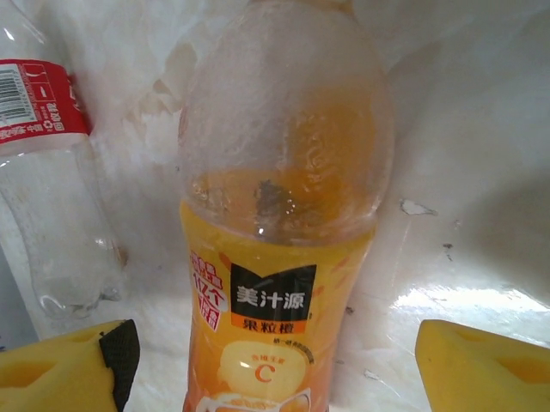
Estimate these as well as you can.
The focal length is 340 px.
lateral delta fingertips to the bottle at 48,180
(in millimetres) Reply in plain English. 143 mm to the left to line up with the bottle at 48,180.
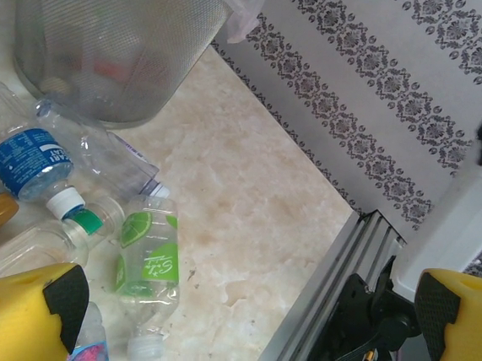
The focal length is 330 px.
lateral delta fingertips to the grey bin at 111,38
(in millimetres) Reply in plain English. 145 mm to the left to line up with the grey bin.
